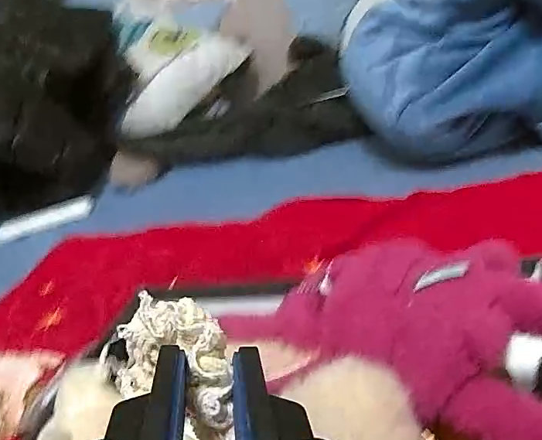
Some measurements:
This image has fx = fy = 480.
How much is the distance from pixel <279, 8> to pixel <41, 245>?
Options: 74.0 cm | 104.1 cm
74.0 cm
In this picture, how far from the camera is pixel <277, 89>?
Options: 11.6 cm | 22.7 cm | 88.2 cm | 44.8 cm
88.2 cm
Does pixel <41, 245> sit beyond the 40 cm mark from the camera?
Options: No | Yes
Yes
